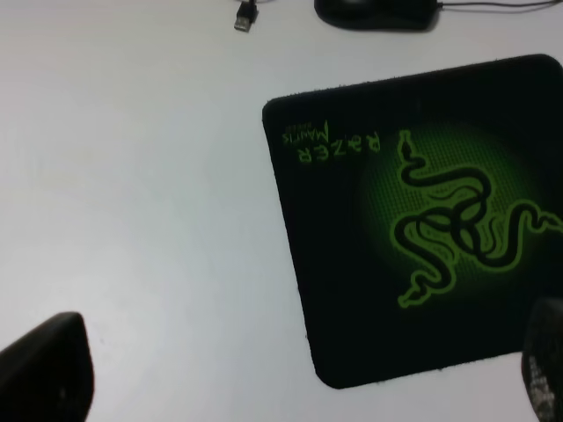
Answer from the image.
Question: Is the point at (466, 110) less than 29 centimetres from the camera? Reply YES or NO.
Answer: NO.

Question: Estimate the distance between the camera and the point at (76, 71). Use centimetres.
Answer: Approx. 48.2 centimetres.

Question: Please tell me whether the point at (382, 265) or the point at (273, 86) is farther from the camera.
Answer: The point at (273, 86).

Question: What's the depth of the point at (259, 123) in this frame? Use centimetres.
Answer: Approx. 46.1 centimetres.

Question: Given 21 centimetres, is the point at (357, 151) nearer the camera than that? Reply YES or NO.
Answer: NO.

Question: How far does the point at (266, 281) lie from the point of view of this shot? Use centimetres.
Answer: Approx. 40.8 centimetres.

